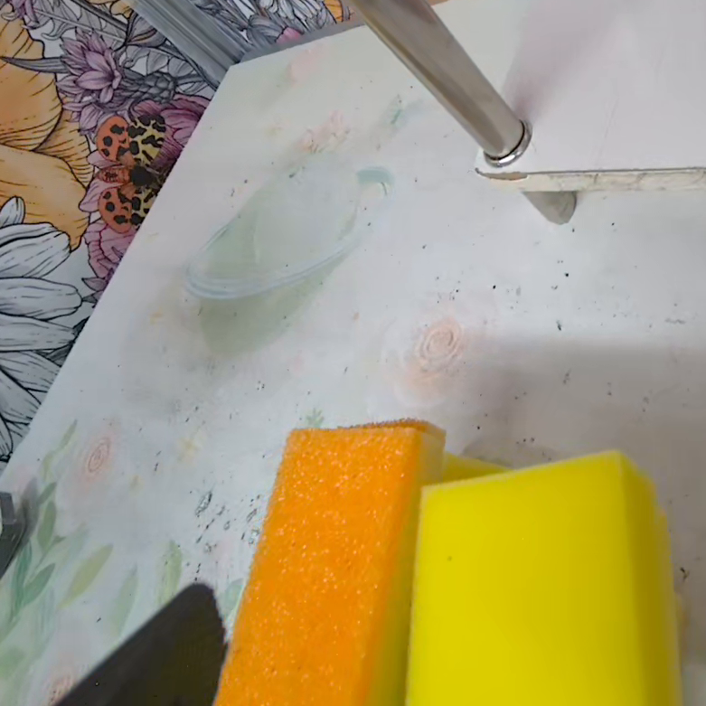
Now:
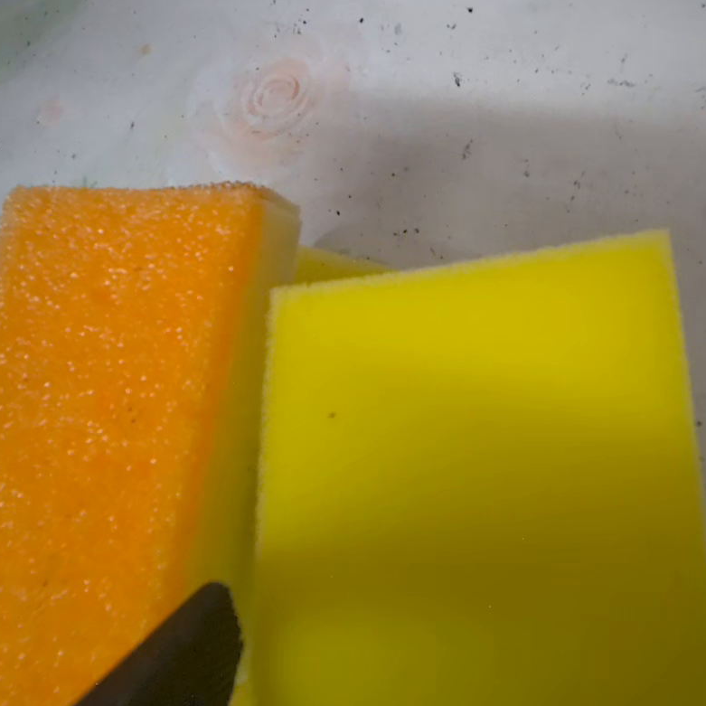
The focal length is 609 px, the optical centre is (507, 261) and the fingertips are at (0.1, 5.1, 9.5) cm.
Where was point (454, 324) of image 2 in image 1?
[513, 503]
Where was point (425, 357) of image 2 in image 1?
[498, 522]
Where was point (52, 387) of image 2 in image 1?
[307, 548]
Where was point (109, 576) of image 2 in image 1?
[333, 663]
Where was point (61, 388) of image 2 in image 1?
[311, 548]
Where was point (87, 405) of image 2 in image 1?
[325, 558]
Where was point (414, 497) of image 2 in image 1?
[491, 603]
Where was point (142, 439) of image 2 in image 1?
[353, 579]
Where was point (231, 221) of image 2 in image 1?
[403, 447]
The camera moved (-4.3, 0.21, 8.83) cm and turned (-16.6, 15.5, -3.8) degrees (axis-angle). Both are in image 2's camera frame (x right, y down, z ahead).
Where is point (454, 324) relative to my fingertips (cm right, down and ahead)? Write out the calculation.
Match in image 1: (513, 503)
Lens distortion: small
Corrected for the turn = (513, 503) rotated by (16.6, -15.5, 3.8) degrees = (339, 314)
Parallax in x = 339 − 454 = -115 px
Pixels from centre = 339 − 507 = -168 px
Depth = (focal length × move right − pixels from centre × move ahead) / parallax = (609 × (-4.3) − (-168) × 8.83) / (-115) = (-2618.7 − (-1483.44)) / (-115) = -1135.26 / (-115) = 9.9 cm
Right of the camera = (x − centre x) × depth / focal length = (454 − 507) × 9.9 / 609 = -0.9 cm
Down from the camera = (y − centre y) × depth / focal length = (324 − 261) × 9.9 / 609 = 1.0 cm
From the fingertips = (right, down, depth) − fingertips = (-0.9, 1.0, 9.9) − (0.1, 5.1, 9.5) = (-1.0, -4.1, 0.4) cm
Between the fingers? no
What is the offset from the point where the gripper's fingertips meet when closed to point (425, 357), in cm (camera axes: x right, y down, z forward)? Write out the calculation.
Match in image 1: (498, 522)
Lens distortion: small
Corrected for the turn = (498, 522) rotated by (16.6, -15.5, 3.8) degrees = (323, 331)
Parallax in x = 323 − 425 = -102 px
Pixels from centre = 323 − 507 = -184 px
Depth = (focal length × move right − pixels from centre × move ahead) / parallax = (609 × (-4.3) − (-184) × 8.83) / (-102) = (-2618.7 − (-1624.72)) / (-102) = -993.98 / (-102) = 9.7 cm
Right of the camera = (x − centre x) × depth / focal length = (425 − 507) × 9.7 / 609 = -1.3 cm
Down from the camera = (y − centre y) × depth / focal length = (357 − 261) × 9.7 / 609 = 1.5 cm
From the fingertips = (right, down, depth) − fingertips = (-1.3, 1.5, 9.7) − (0.1, 5.1, 9.5) = (-1.4, -3.6, 0.2) cm
Between the fingers? no
